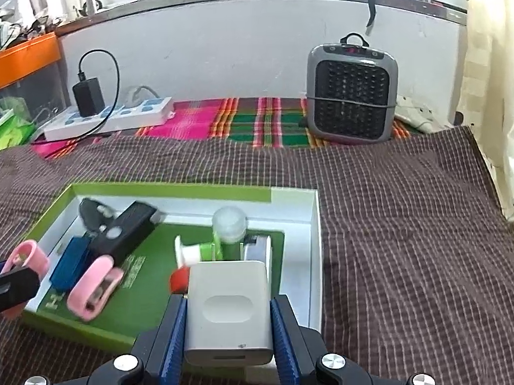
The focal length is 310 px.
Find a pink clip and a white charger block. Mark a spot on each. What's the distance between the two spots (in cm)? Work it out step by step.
Pink clip: pixel (29, 259), depth ≈ 14.9 cm
White charger block: pixel (230, 326), depth ≈ 10.5 cm
Offset across the image ≈ 11.6 cm
Depth offset = 14.9 − 10.5 = 4.4 cm
Distance = √(offset across the image² + depth offset²) = √(11.6² + 4.4²) = 12.4 cm
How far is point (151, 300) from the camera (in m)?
0.216
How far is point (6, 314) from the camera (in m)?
0.135
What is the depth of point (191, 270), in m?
0.121
